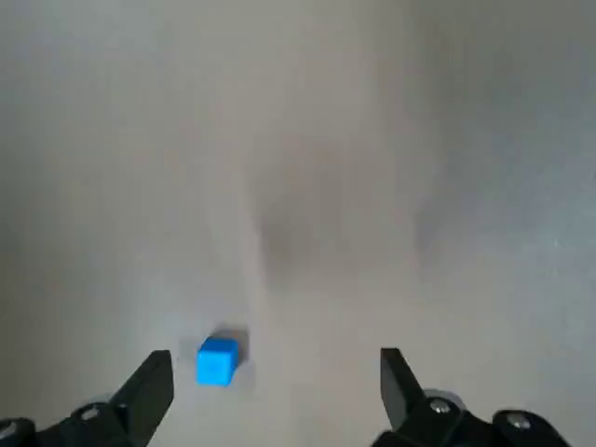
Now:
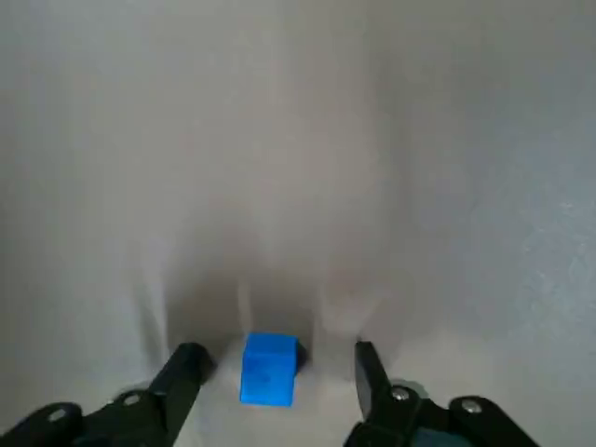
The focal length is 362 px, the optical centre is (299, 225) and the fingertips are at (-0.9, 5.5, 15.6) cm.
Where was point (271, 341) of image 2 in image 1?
[217, 344]
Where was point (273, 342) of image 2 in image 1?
[217, 344]
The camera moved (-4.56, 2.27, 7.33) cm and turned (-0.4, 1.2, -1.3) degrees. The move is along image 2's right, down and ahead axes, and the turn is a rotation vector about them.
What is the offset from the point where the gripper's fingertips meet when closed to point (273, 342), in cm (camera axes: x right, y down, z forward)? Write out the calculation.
Match in image 1: (217, 344)
Lens distortion: small
Corrected for the turn = (217, 344) rotated by (0.4, -1.2, 1.3) degrees = (207, 340)
Shift in x = 207 - 273 = -66 px
Pixels from centre = 207 - 299 = -92 px
Depth = (focal length * move right - pixels from centre * move ahead) / shift = (362 * (-4.56) - (-92) * 7.33) / (-66) = (-1650.72 - (-674.36)) / (-66) = -976.36 / (-66) = 14.8 cm
Right of the camera = (x - centre x) * depth / focal length = (273 - 299) * 14.8 / 362 = -1.1 cm
Down from the camera = (y - centre y) * depth / focal length = (342 - 225) * 14.8 / 362 = 4.8 cm
Offset = (right, down, depth) - fingertips = (-1.1, 4.8, 14.8) - (-0.9, 5.5, 15.6) = (-0.2, -0.7, -0.8) cm
Between the fingers? yes
